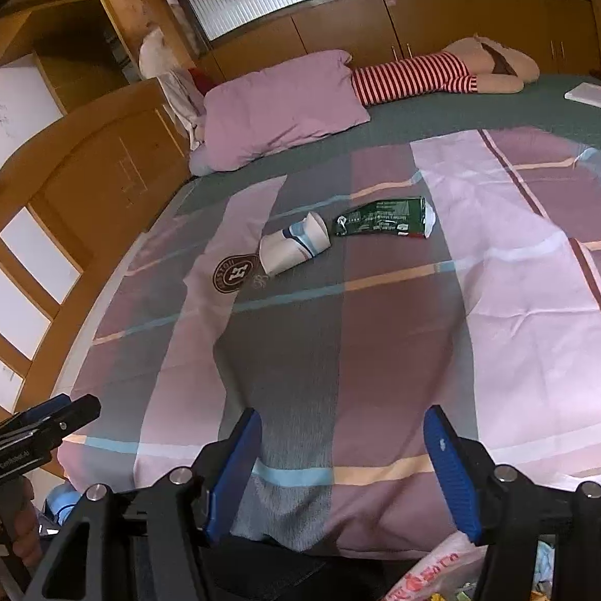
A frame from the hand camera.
<question>how far between the white paper cup at pixel (305,239) and the green wrapper at pixel (396,216)</question>
<answer>11.6 cm</answer>
<question>From end to end, how long is the white paper cup?</question>
<answer>9.2 cm</answer>
